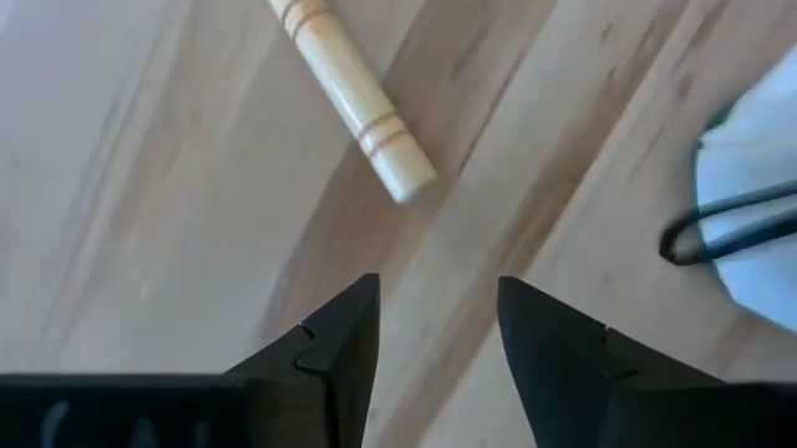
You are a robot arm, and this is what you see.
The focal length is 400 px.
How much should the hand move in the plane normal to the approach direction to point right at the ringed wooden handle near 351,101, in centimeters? left: 2.7 cm / up: 4.9 cm
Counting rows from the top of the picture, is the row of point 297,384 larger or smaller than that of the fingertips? larger
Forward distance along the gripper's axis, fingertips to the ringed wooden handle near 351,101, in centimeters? about 4.9 cm
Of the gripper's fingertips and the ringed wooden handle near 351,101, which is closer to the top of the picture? the ringed wooden handle near 351,101
